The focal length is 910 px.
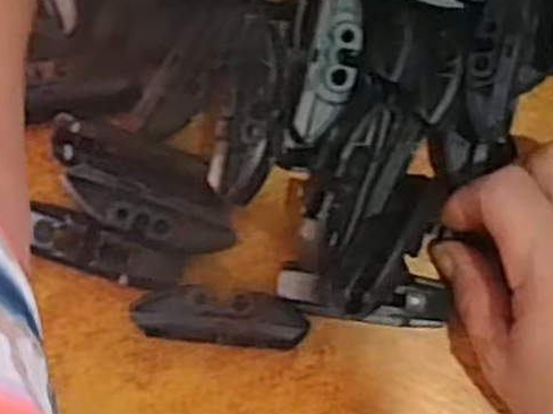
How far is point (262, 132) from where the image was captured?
35.9cm

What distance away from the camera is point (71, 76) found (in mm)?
376

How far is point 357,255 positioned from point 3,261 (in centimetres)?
16.4

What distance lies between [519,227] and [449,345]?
0.257ft

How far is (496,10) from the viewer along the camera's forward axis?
364 millimetres

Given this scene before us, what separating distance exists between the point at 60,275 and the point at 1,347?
0.572 ft

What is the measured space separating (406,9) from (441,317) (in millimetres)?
130

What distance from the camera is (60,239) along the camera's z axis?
37.1 centimetres

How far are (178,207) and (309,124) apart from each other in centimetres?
6.3

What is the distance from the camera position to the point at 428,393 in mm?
390

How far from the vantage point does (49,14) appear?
0.372 meters

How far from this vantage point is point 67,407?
0.383m

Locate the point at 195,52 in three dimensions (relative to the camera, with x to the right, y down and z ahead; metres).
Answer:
(-0.033, -0.063, 0.373)

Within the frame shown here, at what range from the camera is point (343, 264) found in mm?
361

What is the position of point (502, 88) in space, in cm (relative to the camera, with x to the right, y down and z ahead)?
(8.8, -4.6, 35.5)

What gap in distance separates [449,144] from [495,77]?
3.8 cm

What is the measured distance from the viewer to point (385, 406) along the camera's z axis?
1.277 ft

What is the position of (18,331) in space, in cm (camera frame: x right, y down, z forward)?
(-6.2, 3.0, 22.1)
